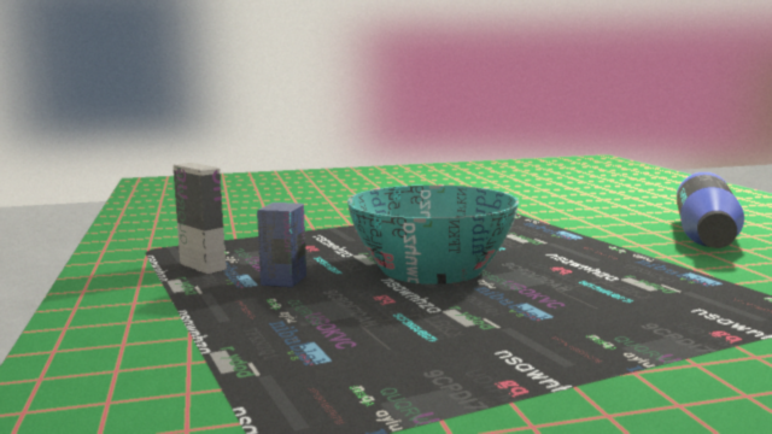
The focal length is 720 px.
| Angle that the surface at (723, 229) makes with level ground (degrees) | 90 deg |
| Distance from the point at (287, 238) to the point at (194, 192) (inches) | 4 in |
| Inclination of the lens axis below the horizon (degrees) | 13 deg |
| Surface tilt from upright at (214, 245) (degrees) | 0 deg |
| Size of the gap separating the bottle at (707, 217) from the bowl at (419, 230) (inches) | 6 in |
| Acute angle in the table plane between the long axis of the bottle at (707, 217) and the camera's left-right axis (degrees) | 71 deg |
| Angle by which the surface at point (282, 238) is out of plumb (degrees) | 0 deg |
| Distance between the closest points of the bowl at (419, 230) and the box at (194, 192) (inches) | 4 in |
